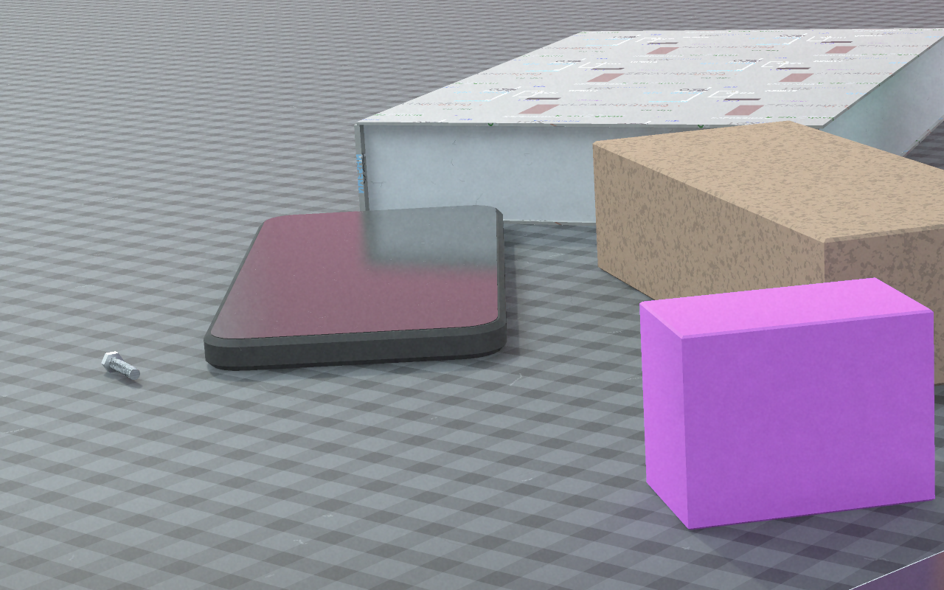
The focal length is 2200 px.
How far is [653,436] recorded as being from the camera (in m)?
0.437

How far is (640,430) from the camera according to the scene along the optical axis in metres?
0.482

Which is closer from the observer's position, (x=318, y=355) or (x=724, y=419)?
(x=724, y=419)

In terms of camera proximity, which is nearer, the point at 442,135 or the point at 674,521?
the point at 674,521

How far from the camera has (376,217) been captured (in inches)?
26.98

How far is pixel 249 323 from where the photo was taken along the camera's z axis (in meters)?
0.562

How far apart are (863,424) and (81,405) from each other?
7.84 inches

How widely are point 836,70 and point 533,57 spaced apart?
13.0 centimetres

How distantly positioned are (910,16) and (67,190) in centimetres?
54.0

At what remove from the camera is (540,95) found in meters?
0.751

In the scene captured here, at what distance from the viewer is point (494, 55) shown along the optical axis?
43.82 inches

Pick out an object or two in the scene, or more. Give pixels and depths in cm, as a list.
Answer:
- box [768, 214]: 51.5 cm
- book [634, 89]: 75.2 cm

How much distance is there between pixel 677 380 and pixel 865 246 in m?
0.092

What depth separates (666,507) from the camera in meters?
0.432

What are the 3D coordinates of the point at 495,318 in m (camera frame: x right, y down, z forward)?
(0.006, 0.006, 0.553)

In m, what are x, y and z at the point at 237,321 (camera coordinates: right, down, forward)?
(-0.060, 0.007, 0.564)

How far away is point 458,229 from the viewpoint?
661mm

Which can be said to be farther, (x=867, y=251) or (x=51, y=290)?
(x=51, y=290)
